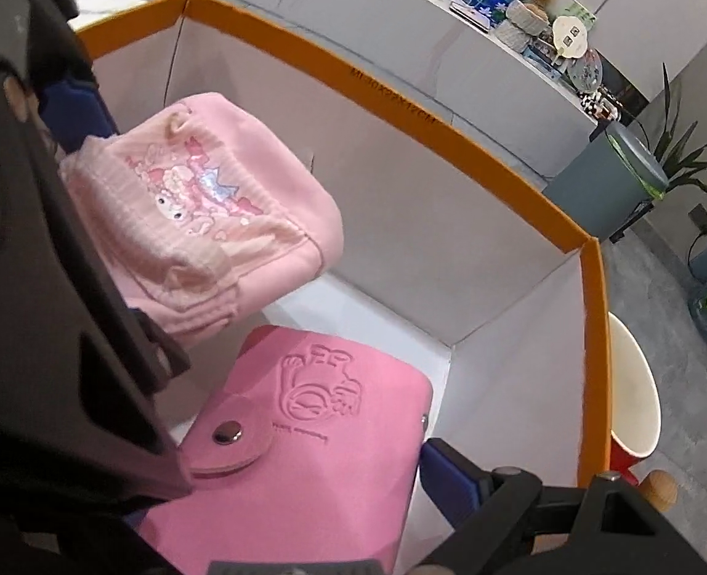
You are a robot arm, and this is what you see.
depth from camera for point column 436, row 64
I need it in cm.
approx. 135.7 cm
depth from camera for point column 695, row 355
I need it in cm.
approx. 158.4 cm
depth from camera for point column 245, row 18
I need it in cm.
approx. 15.7 cm
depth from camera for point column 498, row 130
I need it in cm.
approx. 146.2 cm
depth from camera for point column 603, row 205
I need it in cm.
approx. 114.6 cm
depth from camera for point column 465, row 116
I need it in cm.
approx. 146.1 cm
